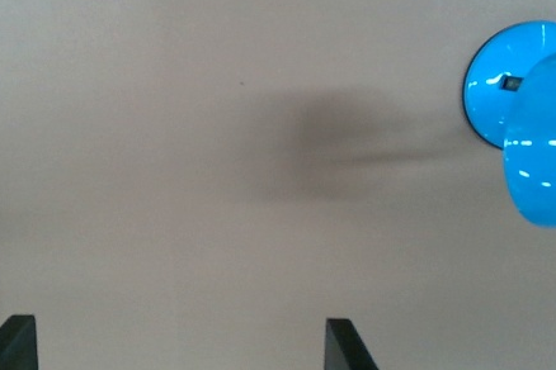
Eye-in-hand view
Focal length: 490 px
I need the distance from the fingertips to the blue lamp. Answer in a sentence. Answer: Right now, the blue lamp is 27.5 centimetres from the gripper tips.
